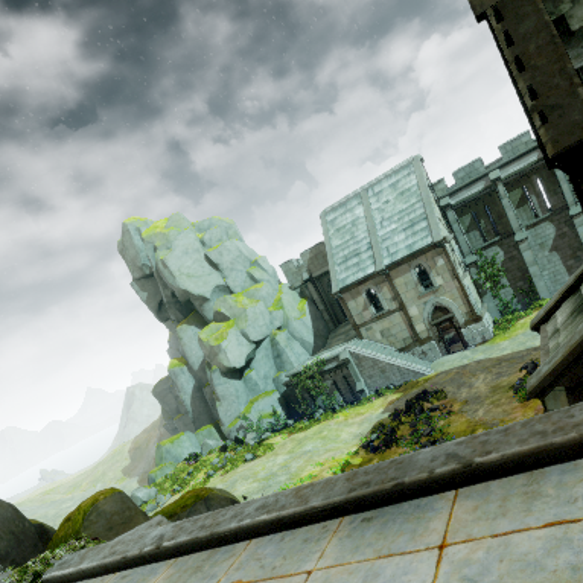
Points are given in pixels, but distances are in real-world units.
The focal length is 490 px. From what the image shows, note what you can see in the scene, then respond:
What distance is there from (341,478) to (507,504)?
6.79ft

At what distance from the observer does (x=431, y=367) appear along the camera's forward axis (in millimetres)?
32293

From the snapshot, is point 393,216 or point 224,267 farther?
point 224,267

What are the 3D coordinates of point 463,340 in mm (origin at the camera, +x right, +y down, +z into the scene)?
(11818, 3364, 32210)

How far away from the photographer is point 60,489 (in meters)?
73.6

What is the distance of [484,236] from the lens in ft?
115

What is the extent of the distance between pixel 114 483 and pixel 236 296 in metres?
42.3

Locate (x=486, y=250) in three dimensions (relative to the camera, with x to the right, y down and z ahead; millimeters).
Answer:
(14257, -2919, 34994)

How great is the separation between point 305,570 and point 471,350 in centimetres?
2979

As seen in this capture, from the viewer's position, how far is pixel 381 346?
35.0 meters

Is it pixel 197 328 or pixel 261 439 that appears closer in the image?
pixel 261 439

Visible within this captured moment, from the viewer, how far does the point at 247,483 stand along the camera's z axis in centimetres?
2426

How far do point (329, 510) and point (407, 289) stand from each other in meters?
29.8

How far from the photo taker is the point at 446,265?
31.9 meters

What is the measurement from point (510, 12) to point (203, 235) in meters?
36.2

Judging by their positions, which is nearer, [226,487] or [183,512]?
[183,512]

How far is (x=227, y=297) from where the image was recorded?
39520 millimetres

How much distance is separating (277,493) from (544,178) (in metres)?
33.4

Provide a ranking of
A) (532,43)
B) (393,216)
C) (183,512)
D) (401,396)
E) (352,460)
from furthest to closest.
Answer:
1. (393,216)
2. (401,396)
3. (352,460)
4. (183,512)
5. (532,43)

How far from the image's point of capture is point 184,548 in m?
5.85

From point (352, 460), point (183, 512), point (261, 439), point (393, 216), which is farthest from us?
point (393, 216)

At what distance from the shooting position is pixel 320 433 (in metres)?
28.5

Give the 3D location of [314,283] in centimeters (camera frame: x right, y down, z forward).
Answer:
(205, -46, 4171)
